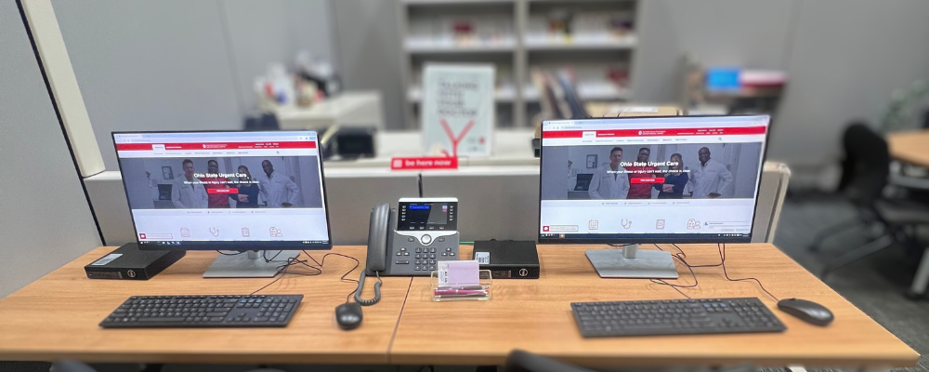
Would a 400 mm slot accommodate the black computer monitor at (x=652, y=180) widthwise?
No.
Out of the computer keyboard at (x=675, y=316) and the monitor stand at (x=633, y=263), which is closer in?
Pretty sure it's the computer keyboard.
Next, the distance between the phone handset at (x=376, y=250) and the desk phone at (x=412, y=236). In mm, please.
Best guess: 92 mm.
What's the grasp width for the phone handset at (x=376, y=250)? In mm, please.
That'd be about 44 mm.
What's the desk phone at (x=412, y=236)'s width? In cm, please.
23.9 cm wide.
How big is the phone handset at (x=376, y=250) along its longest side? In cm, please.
It's about 24.2 cm long.
